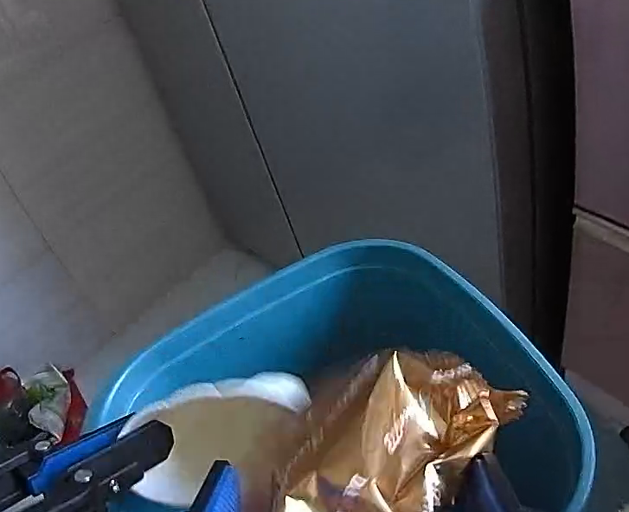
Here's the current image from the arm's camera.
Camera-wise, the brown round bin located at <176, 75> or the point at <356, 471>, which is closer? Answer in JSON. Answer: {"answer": null}
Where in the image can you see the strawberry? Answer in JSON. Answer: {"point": null}
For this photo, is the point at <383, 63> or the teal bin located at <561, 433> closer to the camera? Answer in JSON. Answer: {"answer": "teal bin located at <561, 433>"}
